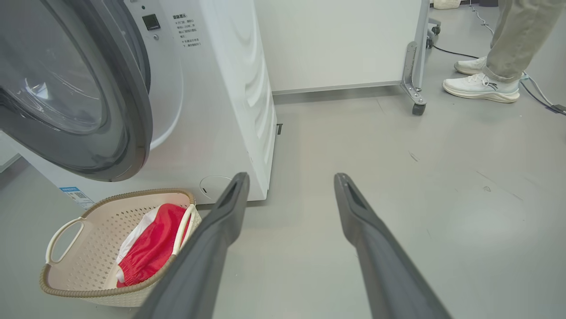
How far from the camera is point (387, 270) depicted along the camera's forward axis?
0.06 metres

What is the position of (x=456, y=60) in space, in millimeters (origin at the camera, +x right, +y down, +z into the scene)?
(975, -552, 1181)

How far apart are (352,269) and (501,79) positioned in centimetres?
93.8

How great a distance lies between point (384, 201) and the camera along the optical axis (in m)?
0.56

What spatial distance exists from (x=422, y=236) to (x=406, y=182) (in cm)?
16.4

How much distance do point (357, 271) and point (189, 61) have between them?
1.634ft

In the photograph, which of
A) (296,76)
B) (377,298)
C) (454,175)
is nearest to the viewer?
(377,298)

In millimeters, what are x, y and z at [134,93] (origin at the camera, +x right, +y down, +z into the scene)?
(-186, -83, 270)

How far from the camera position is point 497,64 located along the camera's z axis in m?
0.79

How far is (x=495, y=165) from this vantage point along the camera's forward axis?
597mm

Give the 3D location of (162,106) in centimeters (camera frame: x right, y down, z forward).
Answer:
(-22.9, -10.2, 41.8)

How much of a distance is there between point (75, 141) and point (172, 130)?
0.18 m

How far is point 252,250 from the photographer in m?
0.51

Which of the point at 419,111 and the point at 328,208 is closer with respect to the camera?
the point at 328,208

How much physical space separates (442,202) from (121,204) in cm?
78.9

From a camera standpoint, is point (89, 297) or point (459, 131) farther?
point (459, 131)

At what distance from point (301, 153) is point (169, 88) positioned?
46.8 cm

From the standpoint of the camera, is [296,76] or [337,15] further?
[296,76]

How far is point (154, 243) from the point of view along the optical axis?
1.431ft

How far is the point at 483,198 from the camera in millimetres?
528

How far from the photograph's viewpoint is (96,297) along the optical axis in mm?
345

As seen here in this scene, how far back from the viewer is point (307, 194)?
2.031ft

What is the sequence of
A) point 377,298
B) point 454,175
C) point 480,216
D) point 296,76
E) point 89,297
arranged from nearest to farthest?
1. point 377,298
2. point 89,297
3. point 480,216
4. point 454,175
5. point 296,76
